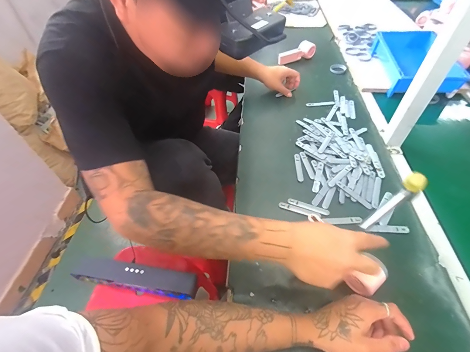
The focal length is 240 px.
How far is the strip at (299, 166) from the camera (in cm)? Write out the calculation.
Edge pixels: (296, 153), (300, 182)
True span across the view ≈ 7.7 cm
Span in pixels = √((300 − 296)² + (182 − 153)²) = 29 px
Distance from the camera = focal length × true span ÷ span in pixels = 240 × 7.7 ÷ 29 = 63.7 cm
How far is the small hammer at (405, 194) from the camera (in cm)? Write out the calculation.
Edge pixels: (365, 230), (422, 174)
True span across the view ≈ 12.3 cm
Span in pixels = √((422 − 365)² + (230 − 174)²) = 80 px
Distance from the camera = focal length × true span ÷ span in pixels = 240 × 12.3 ÷ 80 = 36.9 cm
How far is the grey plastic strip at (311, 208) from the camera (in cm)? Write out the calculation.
Edge pixels: (287, 200), (329, 214)
True span across the view ≈ 10.4 cm
Span in pixels = √((329 − 287)² + (214 − 200)²) = 44 px
Distance from the camera = focal length × true span ÷ span in pixels = 240 × 10.4 ÷ 44 = 56.7 cm
